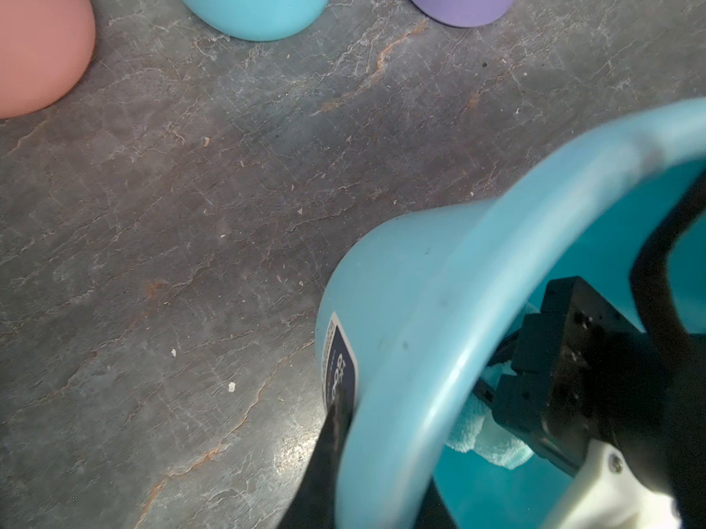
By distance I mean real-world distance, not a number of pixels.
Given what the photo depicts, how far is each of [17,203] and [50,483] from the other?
230 mm

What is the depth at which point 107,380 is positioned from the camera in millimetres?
274

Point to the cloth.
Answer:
[490, 439]

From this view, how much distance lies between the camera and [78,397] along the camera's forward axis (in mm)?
270

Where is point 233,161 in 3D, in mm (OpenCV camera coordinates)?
(-119, -98, 300)

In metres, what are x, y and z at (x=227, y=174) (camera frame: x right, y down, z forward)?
(-0.124, -0.085, 0.298)

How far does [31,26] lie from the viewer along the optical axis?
240mm

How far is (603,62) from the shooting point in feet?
1.169

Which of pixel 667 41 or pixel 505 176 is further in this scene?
pixel 667 41

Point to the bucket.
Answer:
[420,321]

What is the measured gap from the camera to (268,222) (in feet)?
0.979

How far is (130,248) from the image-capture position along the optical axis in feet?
0.933

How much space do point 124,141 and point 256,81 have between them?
13.8 cm

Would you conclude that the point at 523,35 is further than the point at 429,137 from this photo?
Yes

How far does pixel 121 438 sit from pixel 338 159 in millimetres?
313

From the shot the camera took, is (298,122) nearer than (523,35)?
Yes

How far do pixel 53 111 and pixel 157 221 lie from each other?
5.36 inches

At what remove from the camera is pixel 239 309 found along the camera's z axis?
28.9 centimetres

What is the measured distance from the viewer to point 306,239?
0.300 m
